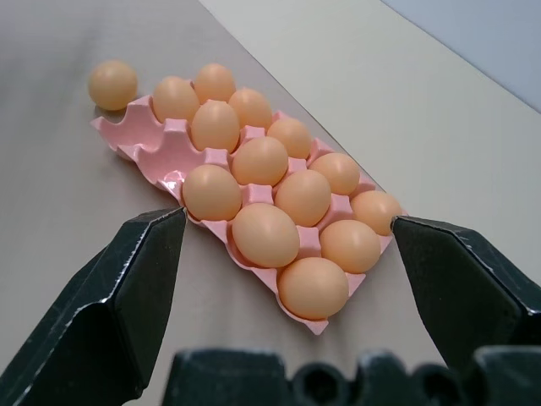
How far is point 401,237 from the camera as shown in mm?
99

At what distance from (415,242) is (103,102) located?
277 mm

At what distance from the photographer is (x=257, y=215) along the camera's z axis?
21.2cm

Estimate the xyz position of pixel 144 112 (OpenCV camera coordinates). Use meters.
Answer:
(-0.099, -0.073, 0.273)

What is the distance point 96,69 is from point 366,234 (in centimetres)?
25.8

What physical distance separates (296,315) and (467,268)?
0.15 metres

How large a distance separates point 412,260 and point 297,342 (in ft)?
0.46

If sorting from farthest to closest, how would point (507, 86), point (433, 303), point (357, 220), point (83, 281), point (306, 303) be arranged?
point (507, 86), point (357, 220), point (306, 303), point (433, 303), point (83, 281)

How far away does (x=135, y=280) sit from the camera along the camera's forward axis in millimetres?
63

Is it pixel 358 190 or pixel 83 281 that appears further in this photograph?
pixel 358 190

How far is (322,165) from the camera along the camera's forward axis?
269 mm

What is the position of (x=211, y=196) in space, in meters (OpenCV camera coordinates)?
(-0.036, -0.004, 0.218)

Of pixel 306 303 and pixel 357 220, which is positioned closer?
pixel 306 303

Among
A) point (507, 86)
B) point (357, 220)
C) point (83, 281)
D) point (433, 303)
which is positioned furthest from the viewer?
point (507, 86)

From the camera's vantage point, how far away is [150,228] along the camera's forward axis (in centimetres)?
7.3

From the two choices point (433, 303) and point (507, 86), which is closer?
point (433, 303)

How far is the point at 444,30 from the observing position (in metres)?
0.56

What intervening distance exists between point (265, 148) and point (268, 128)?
0.05m

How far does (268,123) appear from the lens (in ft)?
0.96

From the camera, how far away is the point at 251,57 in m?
0.42

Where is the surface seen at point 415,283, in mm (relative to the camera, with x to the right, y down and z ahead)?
(40, 22, 90)

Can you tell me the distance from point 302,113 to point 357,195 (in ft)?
0.45

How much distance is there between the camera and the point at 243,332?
0.680 ft
